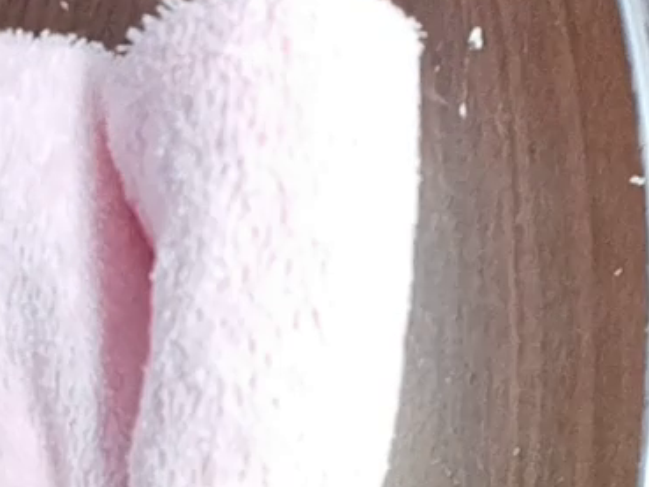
Operator: What's the depth of the point at 602,435 in this frame (cm)? Digits only.
Robot: 15
Operator: What's the depth of the point at 139,243 in this frame (cm)? Digits only.
Robot: 10
Operator: What's the depth of the point at 320,447 in this frame (cm)? Digits only.
Robot: 7
Operator: What's the depth of the point at 273,278 in this frame (cm)? Digits only.
Robot: 8
Operator: What's the depth of the point at 175,120 in this frame (cm)? Digits only.
Robot: 8
Operator: What's the depth of the point at 547,486 in this frame (cm)? Digits only.
Robot: 14
